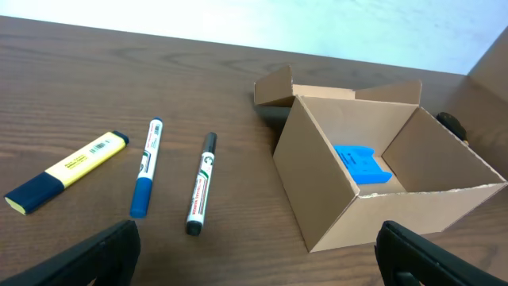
Any highlighter in view? Yes or no?
yes
Locate a blue pen and estimate the distance from the camera (centimetres).
[147, 179], 26 cm
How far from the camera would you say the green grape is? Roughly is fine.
I don't see the green grape anywhere in the frame.
